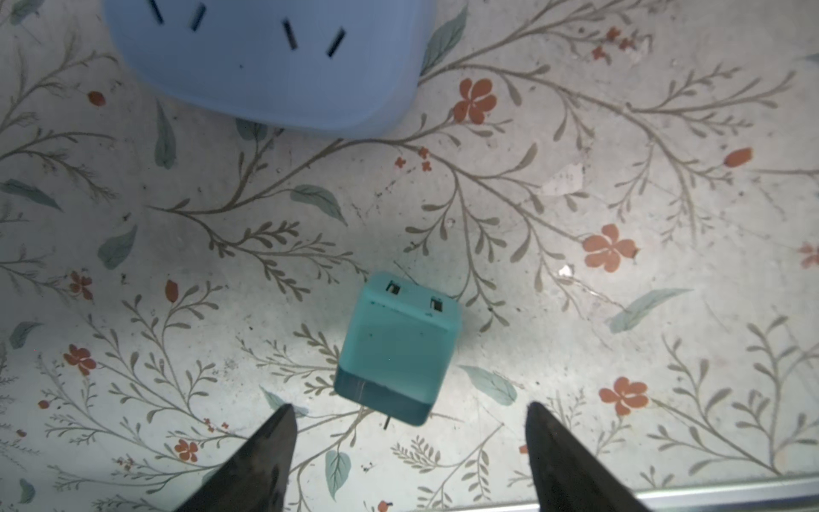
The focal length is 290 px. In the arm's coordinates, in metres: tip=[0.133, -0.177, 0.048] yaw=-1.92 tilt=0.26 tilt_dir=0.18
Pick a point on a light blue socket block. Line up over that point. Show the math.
Light blue socket block: pixel (402, 336)
Spot straight below the gripper: (413, 388)
Gap right in the picture ≈ -0.003 m
Gap up in the picture ≈ 0.020 m
Picture right, in the arm's axes = (cos(yaw), sin(yaw)) = (cos(-1.92), sin(-1.92)) = (-0.342, -0.940)
Picture up, in the arm's axes = (-sin(yaw), cos(yaw)) = (0.940, -0.342)
Move = gap right · picture right + gap up · picture up = -0.003 · (-0.342, -0.940) + 0.020 · (0.940, -0.342) = (0.020, -0.004) m
Target = tip + move = (0.133, -0.177) + (0.020, -0.004) = (0.153, -0.181) m
Distance to move = √(0.020² + (-0.004)²) = 0.02040 m
Lined up to begin with (within 0.02 m)? 0.02040 ≥ 0.02, so no
